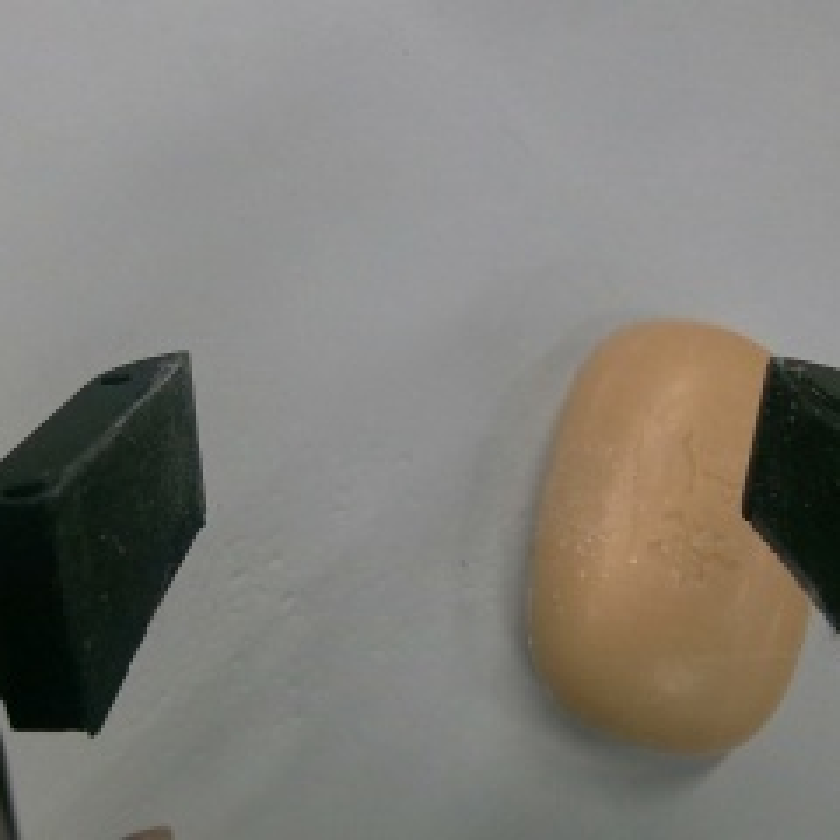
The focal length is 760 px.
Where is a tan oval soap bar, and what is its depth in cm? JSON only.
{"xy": [666, 600], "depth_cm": 14.9}
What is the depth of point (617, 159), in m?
0.21
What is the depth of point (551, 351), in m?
0.19
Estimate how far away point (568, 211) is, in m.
0.20
